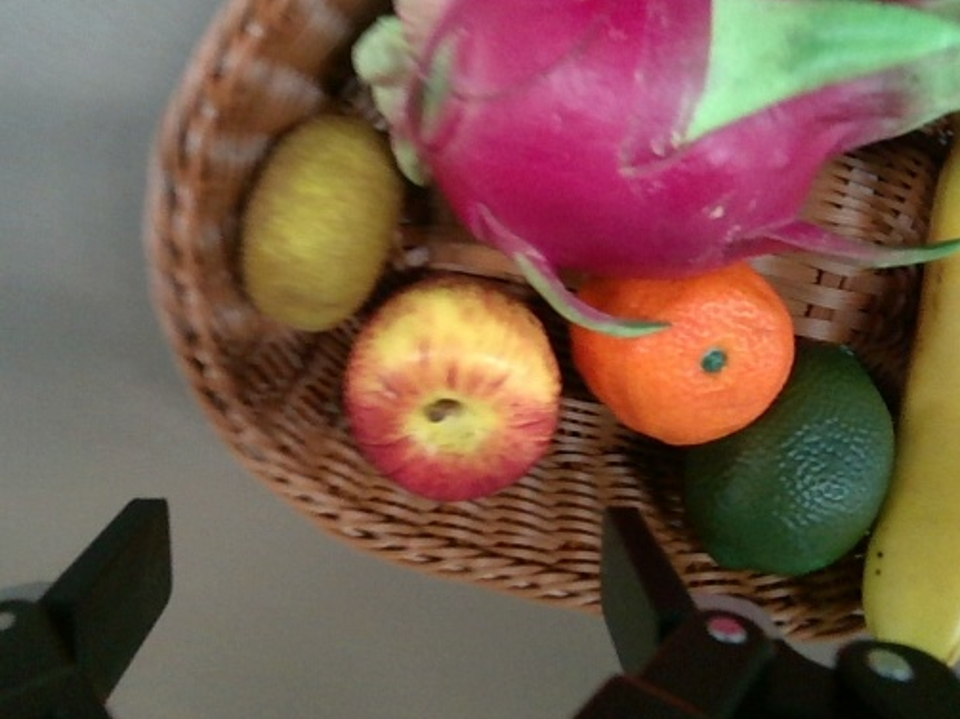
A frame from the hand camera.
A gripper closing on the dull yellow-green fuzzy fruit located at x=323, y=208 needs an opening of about 2 inches.
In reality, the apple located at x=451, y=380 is 3 inches wide.
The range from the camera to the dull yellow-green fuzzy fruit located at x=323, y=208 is 8 inches.
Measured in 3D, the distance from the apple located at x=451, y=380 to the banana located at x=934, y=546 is 7 inches.
